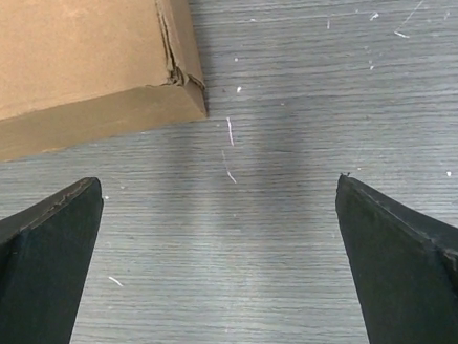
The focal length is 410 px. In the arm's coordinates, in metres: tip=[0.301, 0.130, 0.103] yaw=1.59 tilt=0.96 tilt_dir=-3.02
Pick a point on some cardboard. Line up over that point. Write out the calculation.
Cardboard: at (43, 35)
Spot straight below the gripper: (240, 177)
Gap right in the image ≈ -0.086 m
Gap up in the image ≈ 0.068 m
Image right, in the arm's axes = (cos(yaw), sin(yaw)) = (cos(1.59), sin(1.59)) = (-0.019, 1.000)
Image up, in the arm's axes = (-sin(yaw), cos(yaw)) = (-1.000, -0.019)
Move = gap right × image right + gap up × image up = -0.086 × (-0.019, 1.000) + 0.068 × (-1.000, -0.019) = (-0.066, -0.087) m
New position = tip + move = (0.301, 0.130) + (-0.066, -0.087) = (0.235, 0.043) m
Length of the move = √((-0.066)² + (-0.087)²) = 0.109 m
Lined up to begin with (within 0.02 m)? 0.109 ≥ 0.02, so no
